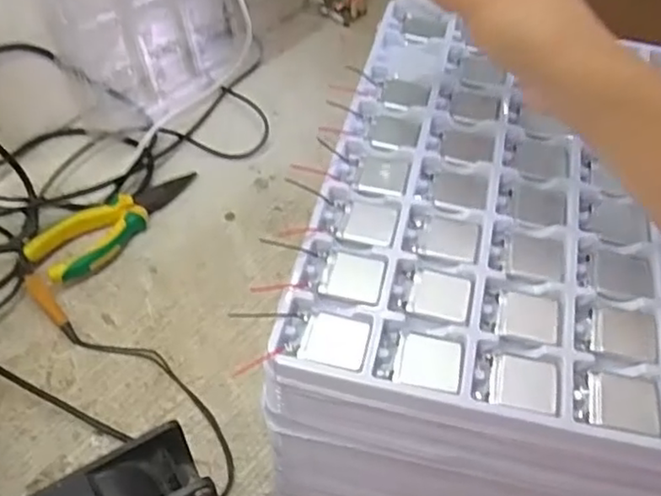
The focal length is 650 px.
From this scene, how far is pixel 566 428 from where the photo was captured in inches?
10.85

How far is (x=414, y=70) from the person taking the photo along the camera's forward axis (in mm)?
437

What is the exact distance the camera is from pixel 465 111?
1.376ft

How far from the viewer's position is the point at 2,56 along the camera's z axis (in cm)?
55.1

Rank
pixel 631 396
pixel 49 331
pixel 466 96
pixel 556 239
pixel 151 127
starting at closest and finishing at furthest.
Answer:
pixel 631 396, pixel 556 239, pixel 466 96, pixel 49 331, pixel 151 127

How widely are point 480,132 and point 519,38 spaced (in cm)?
9.8

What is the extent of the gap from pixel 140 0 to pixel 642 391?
50.0cm

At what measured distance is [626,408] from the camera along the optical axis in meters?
0.285

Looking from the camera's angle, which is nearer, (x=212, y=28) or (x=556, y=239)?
(x=556, y=239)

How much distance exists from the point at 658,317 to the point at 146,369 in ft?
1.101

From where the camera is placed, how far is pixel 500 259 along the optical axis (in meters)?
0.345

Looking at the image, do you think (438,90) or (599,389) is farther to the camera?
(438,90)

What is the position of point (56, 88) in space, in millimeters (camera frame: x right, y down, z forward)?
(-243, -140, 602)

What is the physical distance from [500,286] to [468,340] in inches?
1.59

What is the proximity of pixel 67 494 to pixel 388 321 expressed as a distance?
0.169m

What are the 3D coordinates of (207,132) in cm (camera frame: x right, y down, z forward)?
(-11.3, -10.4, 61.7)

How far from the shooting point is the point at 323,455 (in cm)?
34.0

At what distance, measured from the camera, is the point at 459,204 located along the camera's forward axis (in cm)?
36.6

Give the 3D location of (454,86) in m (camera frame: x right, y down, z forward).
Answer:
(0.082, -0.104, 0.436)

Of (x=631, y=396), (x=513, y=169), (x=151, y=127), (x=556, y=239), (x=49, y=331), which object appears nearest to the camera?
(x=631, y=396)

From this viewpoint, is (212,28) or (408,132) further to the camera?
(212,28)

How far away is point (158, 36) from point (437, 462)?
0.460 metres

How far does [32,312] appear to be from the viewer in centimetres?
49.0
